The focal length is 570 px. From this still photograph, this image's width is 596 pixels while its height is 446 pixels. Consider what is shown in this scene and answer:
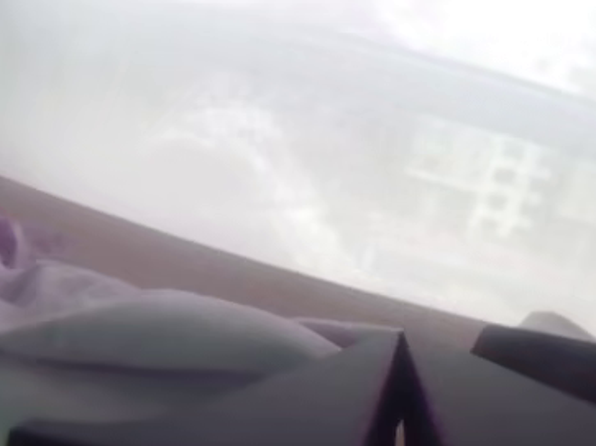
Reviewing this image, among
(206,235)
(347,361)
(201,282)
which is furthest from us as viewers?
(206,235)

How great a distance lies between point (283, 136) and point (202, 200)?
0.562 ft

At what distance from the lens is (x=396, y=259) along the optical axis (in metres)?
0.76

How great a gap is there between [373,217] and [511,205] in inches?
7.10

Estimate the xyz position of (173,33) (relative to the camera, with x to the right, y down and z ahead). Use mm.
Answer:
(-170, -243, 700)

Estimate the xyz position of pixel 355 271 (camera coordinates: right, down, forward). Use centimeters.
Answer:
(8.0, 6.8, 78.7)

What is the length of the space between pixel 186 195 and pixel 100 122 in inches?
6.90

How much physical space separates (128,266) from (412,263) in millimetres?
374

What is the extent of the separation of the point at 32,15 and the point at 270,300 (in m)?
0.58

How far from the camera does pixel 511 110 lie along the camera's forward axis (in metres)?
0.60

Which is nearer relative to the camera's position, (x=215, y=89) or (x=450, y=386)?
(x=450, y=386)

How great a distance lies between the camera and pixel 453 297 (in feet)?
2.47

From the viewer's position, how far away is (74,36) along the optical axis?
2.459ft

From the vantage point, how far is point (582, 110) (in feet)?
1.86

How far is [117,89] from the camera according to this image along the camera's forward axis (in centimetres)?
77.2

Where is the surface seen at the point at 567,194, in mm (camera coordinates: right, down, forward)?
(322, -33, 625)

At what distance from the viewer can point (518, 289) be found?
712 millimetres

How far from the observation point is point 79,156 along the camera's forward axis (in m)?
0.86

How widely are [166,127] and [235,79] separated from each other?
0.446 feet

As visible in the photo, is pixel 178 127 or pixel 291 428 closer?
pixel 291 428

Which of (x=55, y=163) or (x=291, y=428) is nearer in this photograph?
(x=291, y=428)

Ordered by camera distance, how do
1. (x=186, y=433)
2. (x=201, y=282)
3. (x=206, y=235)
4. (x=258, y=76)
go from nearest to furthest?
1. (x=186, y=433)
2. (x=201, y=282)
3. (x=258, y=76)
4. (x=206, y=235)

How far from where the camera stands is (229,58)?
2.275 ft
